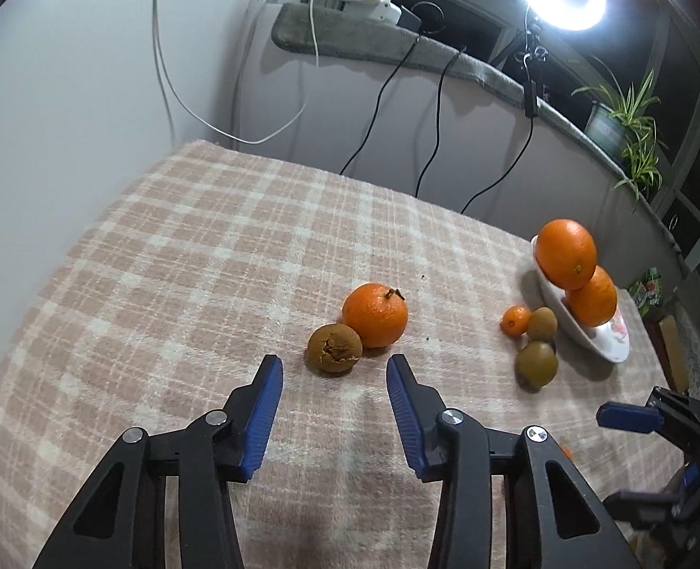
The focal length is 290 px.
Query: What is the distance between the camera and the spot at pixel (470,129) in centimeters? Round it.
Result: 41cm
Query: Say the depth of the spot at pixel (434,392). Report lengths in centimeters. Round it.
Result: 9cm
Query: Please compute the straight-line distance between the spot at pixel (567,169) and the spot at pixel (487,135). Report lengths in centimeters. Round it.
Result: 20cm
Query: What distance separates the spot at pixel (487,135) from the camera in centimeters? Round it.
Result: 41cm
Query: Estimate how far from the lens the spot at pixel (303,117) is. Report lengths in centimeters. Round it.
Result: 41cm
